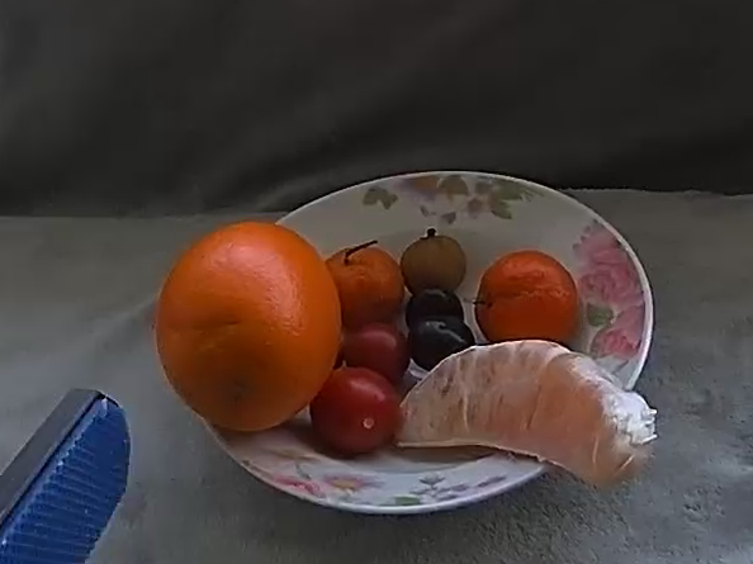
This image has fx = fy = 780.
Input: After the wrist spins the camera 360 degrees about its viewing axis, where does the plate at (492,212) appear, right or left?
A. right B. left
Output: A
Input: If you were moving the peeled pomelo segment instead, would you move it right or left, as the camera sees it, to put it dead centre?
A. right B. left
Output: B
